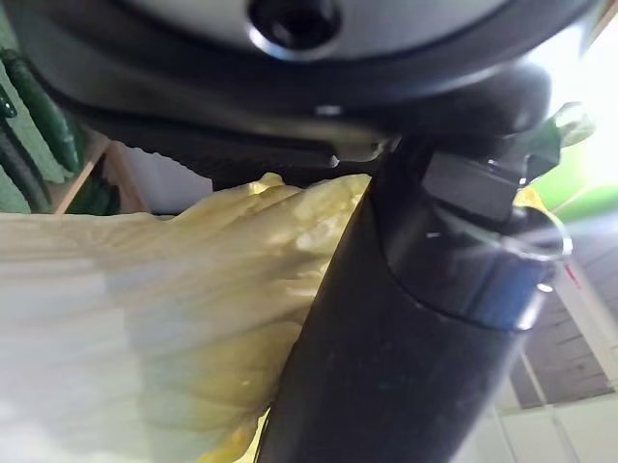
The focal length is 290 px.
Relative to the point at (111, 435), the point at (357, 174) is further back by 32 millimeters.
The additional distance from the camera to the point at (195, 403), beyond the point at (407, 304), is 32 millimeters.
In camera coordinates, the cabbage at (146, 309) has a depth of 90 millimeters.
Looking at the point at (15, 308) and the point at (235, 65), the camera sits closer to the point at (235, 65).
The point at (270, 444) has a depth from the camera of 73 millimeters.
